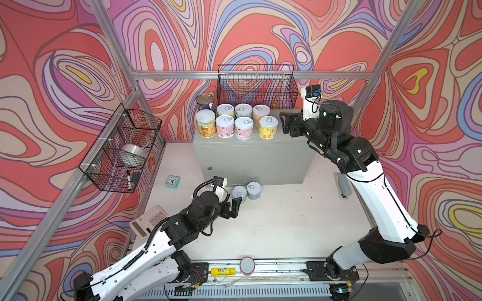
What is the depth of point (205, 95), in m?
0.77
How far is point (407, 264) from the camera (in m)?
0.76
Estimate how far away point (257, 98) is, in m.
1.06
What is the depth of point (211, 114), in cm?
72.5
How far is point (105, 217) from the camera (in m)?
0.75
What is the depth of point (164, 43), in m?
0.83
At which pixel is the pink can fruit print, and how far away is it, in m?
(244, 124), 0.730 m
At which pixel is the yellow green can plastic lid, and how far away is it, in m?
(205, 118), 0.706 m
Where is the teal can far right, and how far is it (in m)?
(241, 109), 0.787 m
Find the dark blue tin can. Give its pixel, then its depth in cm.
(204, 100), 75.0 cm
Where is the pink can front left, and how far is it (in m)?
(225, 123), 0.730 m
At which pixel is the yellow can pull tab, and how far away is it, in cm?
(224, 108), 79.0 cm
